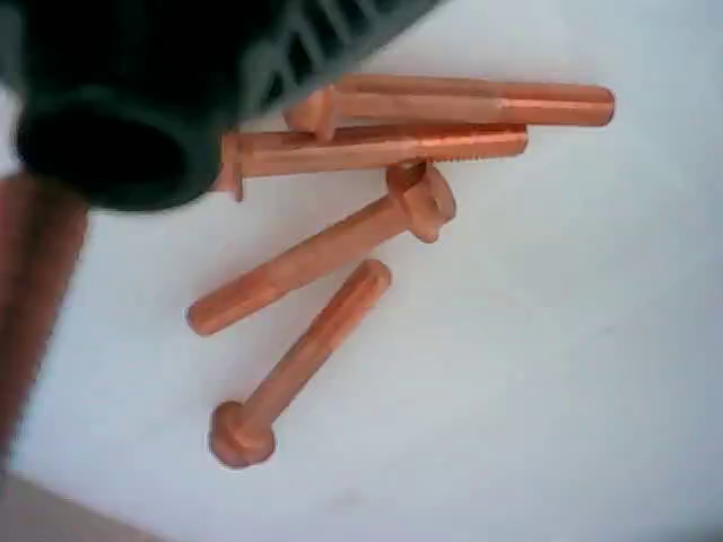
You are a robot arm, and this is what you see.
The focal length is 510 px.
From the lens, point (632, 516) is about 7.9 in away.
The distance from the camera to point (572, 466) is 7.2 in.
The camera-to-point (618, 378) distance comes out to 6.6 in.
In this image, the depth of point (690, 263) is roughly 5.8 in.
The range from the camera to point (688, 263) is 5.8 in.
